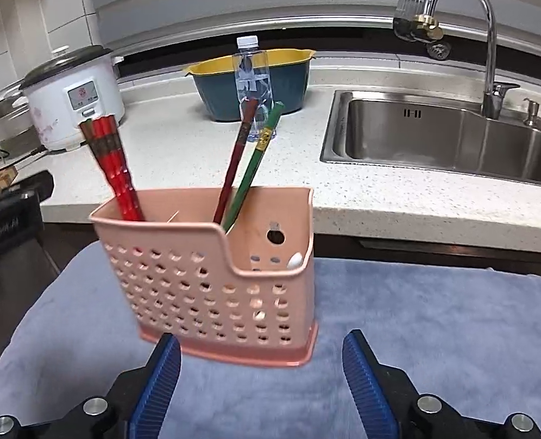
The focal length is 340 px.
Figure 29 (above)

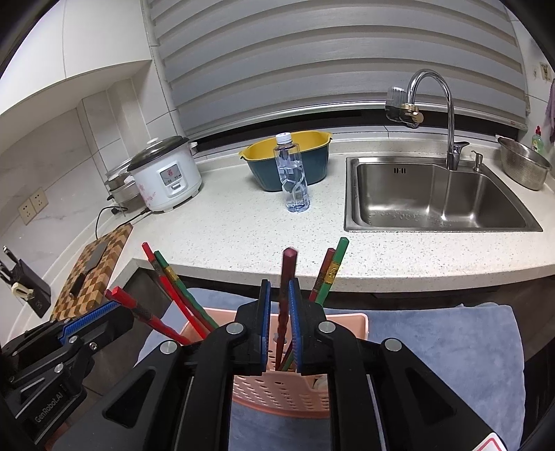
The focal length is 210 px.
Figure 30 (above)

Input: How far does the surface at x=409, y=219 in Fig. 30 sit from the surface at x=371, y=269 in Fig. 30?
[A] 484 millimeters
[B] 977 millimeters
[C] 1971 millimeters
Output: A
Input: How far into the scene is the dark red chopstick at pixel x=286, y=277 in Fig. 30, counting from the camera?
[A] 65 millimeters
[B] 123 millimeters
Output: B
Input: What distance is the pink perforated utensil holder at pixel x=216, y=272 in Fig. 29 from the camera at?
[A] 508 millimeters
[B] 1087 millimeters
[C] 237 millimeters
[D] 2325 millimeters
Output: C
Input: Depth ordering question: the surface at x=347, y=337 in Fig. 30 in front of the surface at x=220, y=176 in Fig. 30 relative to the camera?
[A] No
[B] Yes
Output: B
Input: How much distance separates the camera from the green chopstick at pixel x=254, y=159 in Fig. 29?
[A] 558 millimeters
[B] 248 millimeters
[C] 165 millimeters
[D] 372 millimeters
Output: B
